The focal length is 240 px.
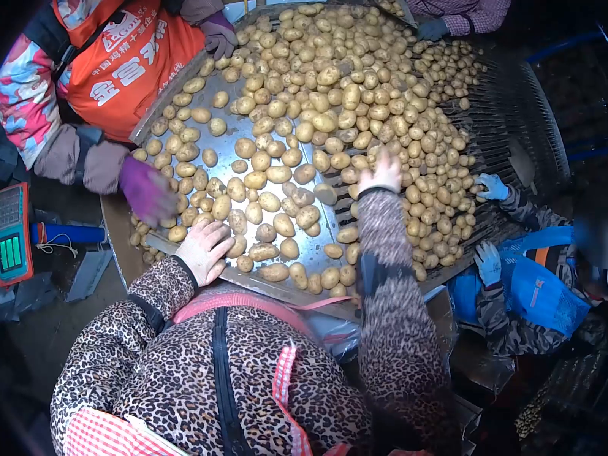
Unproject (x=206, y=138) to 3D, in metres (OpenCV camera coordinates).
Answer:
(-0.243, -0.219, 0.509)

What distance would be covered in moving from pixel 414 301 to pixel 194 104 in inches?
25.50

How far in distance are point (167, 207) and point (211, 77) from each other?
0.382 m

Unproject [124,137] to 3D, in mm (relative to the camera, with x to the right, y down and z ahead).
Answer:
(-456, -226, 424)

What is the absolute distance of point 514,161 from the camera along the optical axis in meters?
0.680

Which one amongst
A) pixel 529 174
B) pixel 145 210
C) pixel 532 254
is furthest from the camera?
pixel 529 174

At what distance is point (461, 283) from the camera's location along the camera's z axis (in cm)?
70.8

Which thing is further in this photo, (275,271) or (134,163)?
(275,271)

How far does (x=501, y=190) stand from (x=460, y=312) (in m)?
0.498

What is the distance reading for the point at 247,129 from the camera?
534mm

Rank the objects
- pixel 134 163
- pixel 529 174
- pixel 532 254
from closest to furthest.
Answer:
1. pixel 134 163
2. pixel 532 254
3. pixel 529 174

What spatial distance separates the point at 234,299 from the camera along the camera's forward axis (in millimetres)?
412

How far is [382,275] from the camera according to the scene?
348 millimetres

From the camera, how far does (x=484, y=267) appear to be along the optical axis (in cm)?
52.7

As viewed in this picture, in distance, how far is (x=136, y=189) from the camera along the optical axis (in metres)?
0.362

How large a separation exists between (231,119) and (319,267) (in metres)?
0.428

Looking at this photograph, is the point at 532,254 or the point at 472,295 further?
the point at 472,295

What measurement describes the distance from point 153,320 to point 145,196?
230 mm

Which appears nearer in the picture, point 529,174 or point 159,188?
point 159,188

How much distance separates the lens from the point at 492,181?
562mm

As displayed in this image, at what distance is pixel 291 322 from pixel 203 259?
0.207 metres

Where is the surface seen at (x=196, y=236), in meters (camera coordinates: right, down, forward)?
(-0.215, 0.015, 0.433)

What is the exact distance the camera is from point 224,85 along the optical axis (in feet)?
1.688
